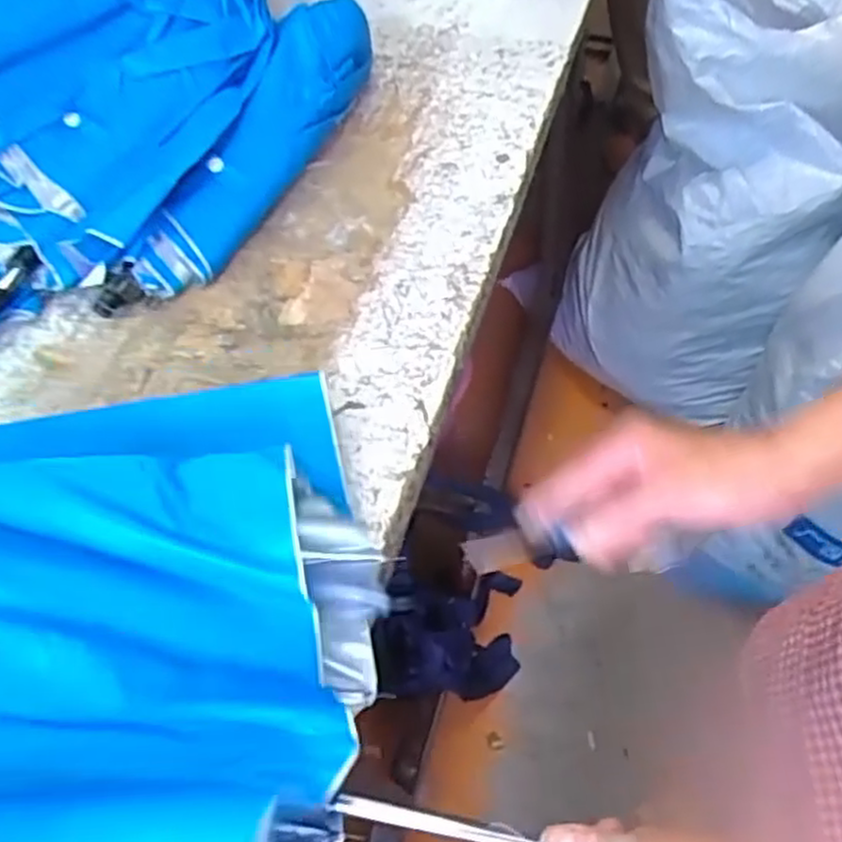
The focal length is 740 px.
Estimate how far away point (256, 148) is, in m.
0.516
